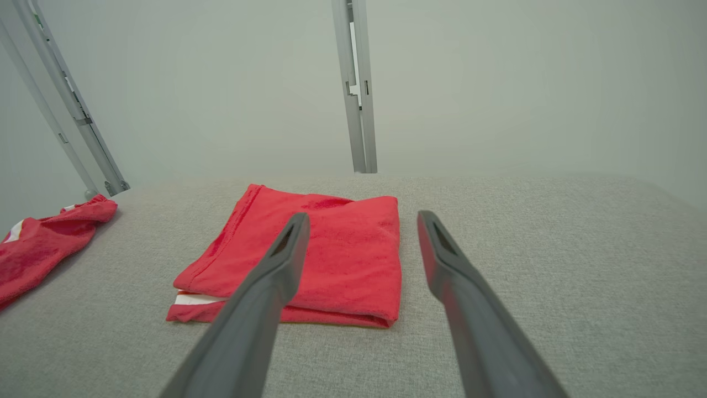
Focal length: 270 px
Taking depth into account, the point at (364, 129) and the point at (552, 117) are 471 mm apart.
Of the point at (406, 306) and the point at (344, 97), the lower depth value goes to the point at (406, 306).
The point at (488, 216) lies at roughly 342 mm from the camera.
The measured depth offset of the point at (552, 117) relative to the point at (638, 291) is 434 mm.
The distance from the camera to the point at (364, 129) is 781 mm.
